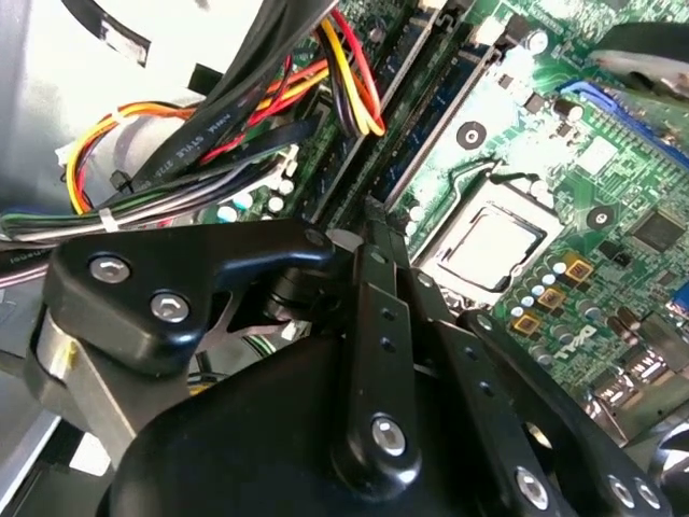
- Is it the spot at <671, 166> or the spot at <312, 95> that's farther from the camera?
- the spot at <671, 166>
- Is the spot at <531, 403> nearer the camera than the spot at <417, 79>, or is it the reverse?
- the spot at <531, 403>
- Distance from the spot at <312, 95> to the spot at <92, 195>?
- ~11.9 cm
- Let me check the distance from the spot at <417, 79> to the spot at <531, 403>.
- ~11.3 cm
- Depth estimate for the spot at <92, 195>, please.
- ~19.4 cm
